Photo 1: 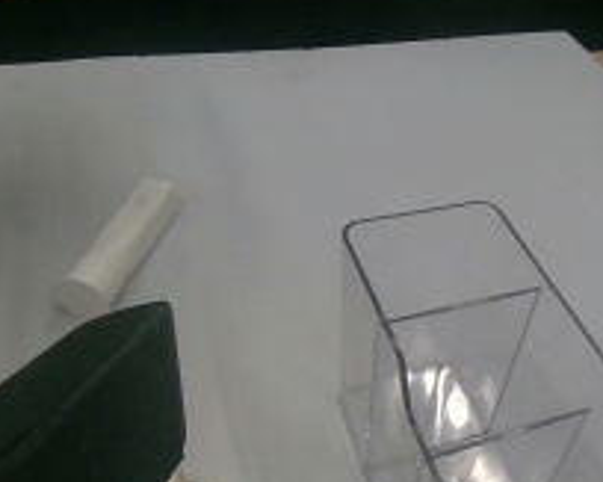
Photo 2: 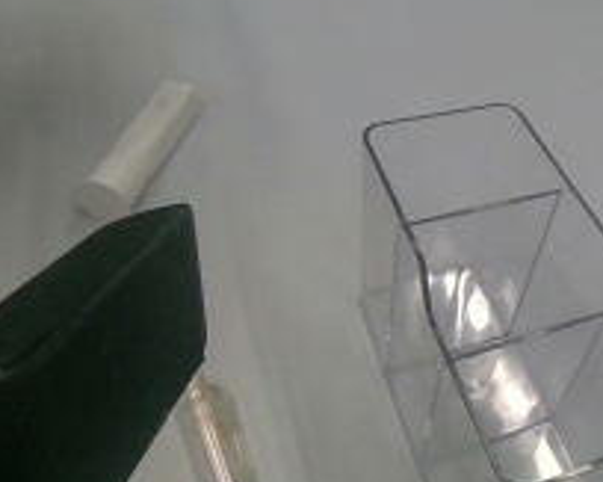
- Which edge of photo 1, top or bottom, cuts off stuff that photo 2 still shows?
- Bottom
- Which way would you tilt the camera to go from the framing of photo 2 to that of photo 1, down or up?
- Up
